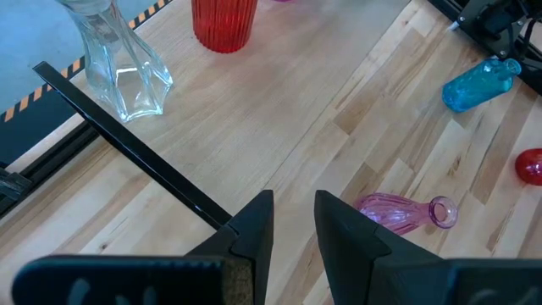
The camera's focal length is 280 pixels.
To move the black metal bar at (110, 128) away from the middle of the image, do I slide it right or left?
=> left
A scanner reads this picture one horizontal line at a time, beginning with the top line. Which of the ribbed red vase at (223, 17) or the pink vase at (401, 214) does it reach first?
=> the ribbed red vase
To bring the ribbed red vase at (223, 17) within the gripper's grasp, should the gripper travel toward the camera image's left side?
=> yes
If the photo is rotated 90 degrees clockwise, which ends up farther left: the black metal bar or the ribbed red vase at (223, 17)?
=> the black metal bar
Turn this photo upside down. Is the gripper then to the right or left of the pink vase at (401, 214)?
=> right
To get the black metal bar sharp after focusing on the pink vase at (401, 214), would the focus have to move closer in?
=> yes
